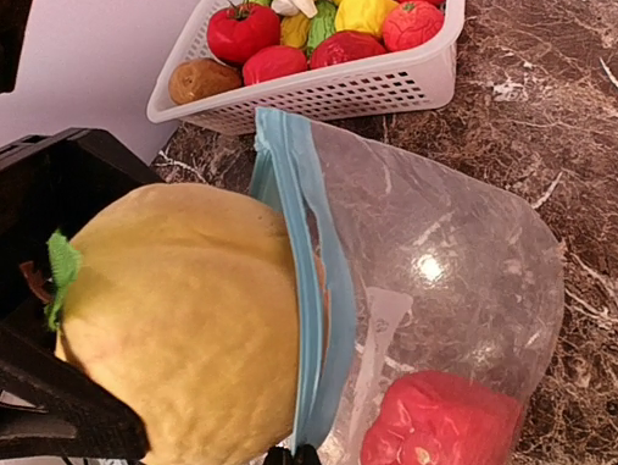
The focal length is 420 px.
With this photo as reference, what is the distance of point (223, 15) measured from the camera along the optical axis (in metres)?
0.399

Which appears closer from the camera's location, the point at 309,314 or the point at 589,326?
the point at 309,314

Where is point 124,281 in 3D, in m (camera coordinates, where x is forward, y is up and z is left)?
(0.074, -0.009, 0.035)

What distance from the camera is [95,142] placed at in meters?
0.140

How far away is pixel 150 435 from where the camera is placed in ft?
0.237

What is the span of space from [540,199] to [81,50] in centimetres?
57.6

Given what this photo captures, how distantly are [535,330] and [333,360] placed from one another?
21.0 centimetres

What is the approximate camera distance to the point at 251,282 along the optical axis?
8.4 centimetres

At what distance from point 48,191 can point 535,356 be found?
0.923 ft

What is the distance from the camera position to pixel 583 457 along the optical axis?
19.5 centimetres

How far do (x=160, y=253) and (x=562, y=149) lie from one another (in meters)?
0.308

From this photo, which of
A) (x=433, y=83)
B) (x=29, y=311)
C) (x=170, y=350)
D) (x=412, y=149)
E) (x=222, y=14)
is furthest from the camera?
(x=222, y=14)

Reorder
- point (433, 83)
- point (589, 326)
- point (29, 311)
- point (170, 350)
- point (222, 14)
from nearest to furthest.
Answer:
1. point (170, 350)
2. point (29, 311)
3. point (589, 326)
4. point (433, 83)
5. point (222, 14)

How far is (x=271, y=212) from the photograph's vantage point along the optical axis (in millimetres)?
104

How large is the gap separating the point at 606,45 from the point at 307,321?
375 millimetres

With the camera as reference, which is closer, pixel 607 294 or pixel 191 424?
pixel 191 424

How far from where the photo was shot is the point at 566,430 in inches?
8.21

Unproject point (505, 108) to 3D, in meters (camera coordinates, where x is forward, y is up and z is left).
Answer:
(0.317, 0.106, -0.166)

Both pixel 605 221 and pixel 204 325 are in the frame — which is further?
pixel 605 221

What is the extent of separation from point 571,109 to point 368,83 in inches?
6.61

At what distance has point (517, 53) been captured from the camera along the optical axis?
1.078 ft

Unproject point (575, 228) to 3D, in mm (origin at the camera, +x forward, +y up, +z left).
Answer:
(253, 4, -188)

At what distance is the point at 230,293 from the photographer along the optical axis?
0.080 m
